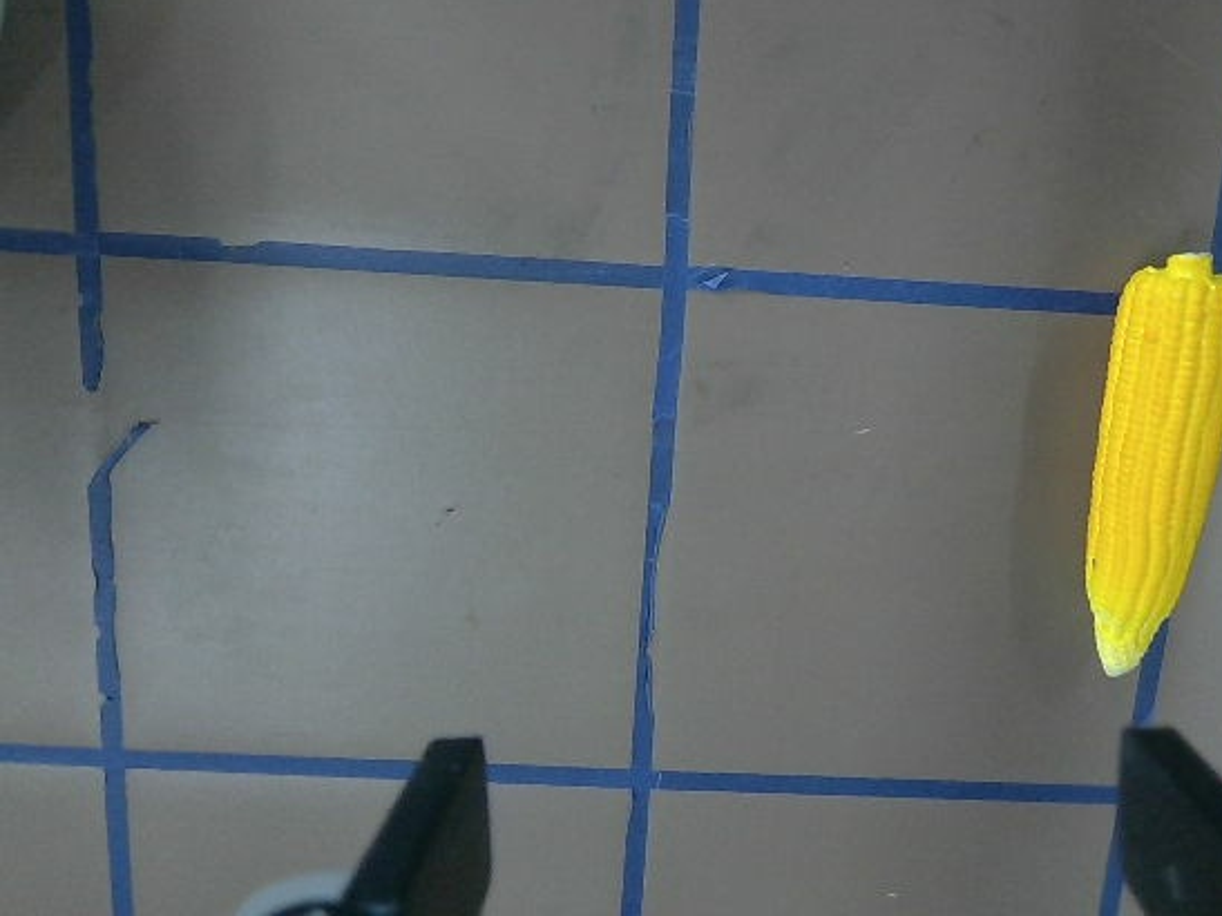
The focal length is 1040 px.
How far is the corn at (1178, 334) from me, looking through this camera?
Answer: 412 millimeters
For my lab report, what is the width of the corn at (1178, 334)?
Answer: 47 millimeters
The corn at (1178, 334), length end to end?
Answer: 183 millimeters
